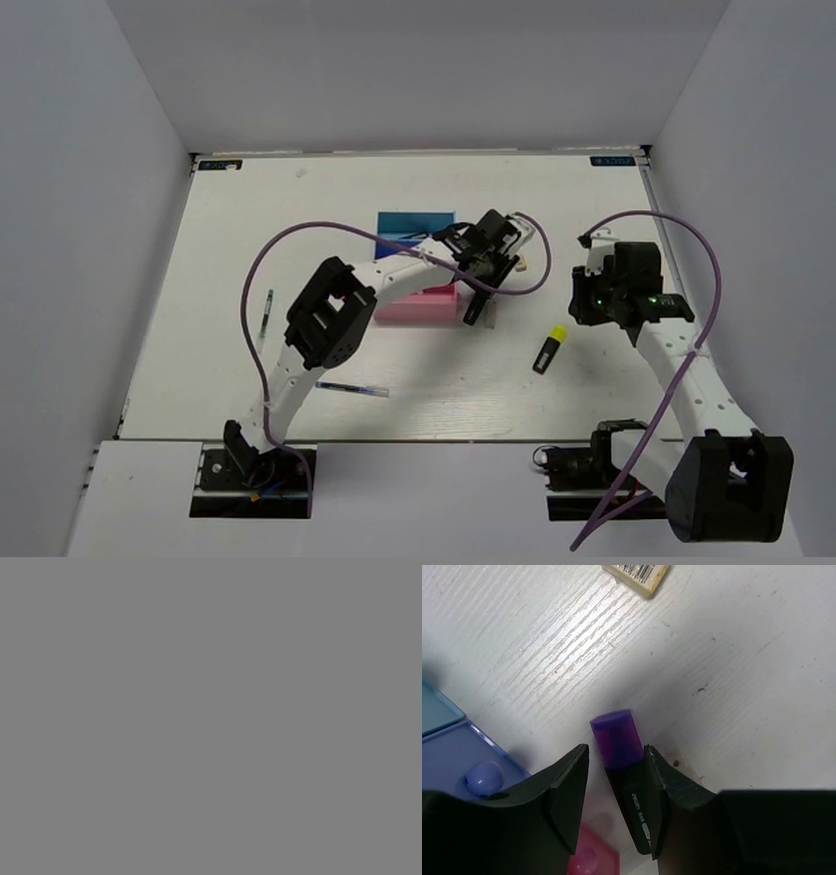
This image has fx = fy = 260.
After a 88 mm push forward along its pointing axis, is the end effector still shy of the beige eraser at (635, 575)? True or false?
False
How far are the gripper fingertips from the purple-capped black highlighter at (617, 735)?
10 mm
Sideways distance, fingertips to the beige eraser at (635, 575)?
Right: 11 mm
